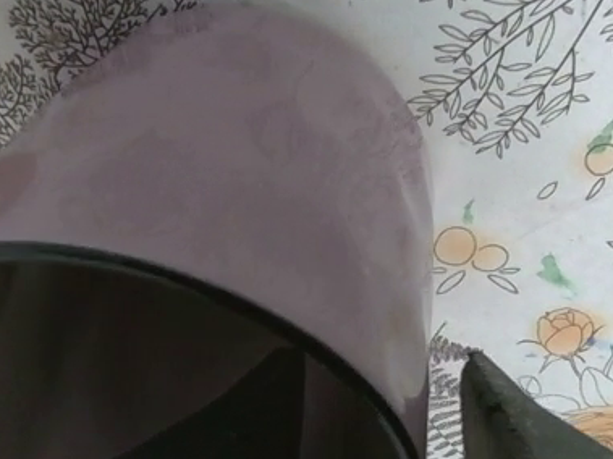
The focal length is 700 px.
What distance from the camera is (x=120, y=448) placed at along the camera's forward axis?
15.1 cm

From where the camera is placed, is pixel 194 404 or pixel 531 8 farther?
pixel 194 404

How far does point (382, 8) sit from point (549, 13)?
0.034 meters

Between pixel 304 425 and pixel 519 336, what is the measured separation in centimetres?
8.2

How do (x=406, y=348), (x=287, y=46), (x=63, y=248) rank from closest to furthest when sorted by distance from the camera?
(x=63, y=248) → (x=406, y=348) → (x=287, y=46)

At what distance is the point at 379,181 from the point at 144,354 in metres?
0.078

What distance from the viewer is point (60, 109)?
11.6 cm

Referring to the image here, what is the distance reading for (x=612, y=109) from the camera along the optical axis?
0.147 metres

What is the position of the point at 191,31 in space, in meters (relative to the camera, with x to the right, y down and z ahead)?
(-0.022, -0.038, 0.140)

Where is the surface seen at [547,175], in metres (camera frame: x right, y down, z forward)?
(0.057, -0.013, 0.160)

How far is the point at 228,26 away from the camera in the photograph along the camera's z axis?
5.56 inches

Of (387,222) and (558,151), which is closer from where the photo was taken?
(387,222)

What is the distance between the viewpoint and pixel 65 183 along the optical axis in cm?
9.1

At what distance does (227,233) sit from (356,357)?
0.87 inches

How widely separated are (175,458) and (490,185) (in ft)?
0.351

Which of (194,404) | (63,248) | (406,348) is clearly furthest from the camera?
(194,404)

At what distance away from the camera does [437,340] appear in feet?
0.662

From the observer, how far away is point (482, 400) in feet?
0.351

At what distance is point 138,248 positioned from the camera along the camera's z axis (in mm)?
81

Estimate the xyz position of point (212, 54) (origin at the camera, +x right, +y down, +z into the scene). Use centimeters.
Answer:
(-1.6, -3.1, 12.9)

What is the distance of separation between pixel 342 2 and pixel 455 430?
146 millimetres

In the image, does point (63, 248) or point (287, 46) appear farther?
point (287, 46)

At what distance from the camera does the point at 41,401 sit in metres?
0.145
